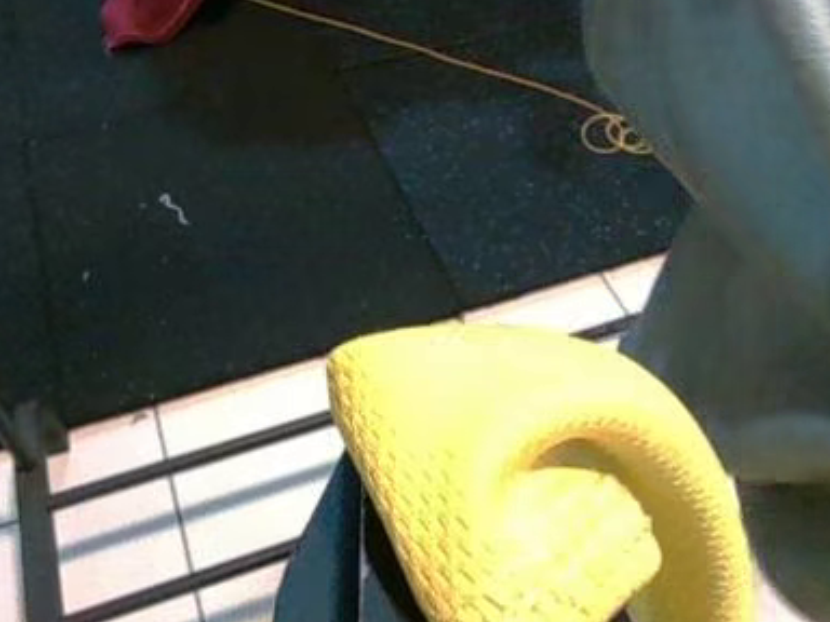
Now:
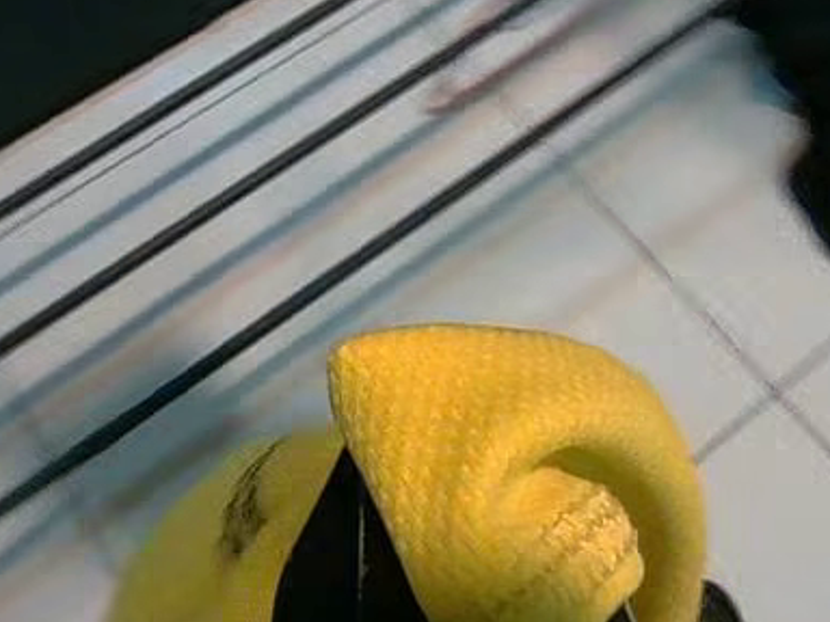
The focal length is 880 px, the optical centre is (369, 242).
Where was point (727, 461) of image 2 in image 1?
out of view
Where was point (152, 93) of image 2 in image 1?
hidden
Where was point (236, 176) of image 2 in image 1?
hidden
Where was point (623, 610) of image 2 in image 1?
on the gripper
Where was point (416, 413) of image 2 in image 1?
moved
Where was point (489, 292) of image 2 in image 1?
out of view
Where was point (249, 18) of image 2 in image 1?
[495, 319]
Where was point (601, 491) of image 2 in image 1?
on the gripper
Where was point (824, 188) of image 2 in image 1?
out of view
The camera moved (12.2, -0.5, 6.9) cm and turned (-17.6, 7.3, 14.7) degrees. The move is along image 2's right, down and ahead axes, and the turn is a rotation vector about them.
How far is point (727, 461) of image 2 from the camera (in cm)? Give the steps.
In image 1: out of view, so can't triangulate
Estimated depth ≈ 75.1 cm
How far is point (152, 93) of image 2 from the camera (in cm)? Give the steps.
In image 1: hidden, so can't triangulate
Estimated depth ≈ 90.5 cm
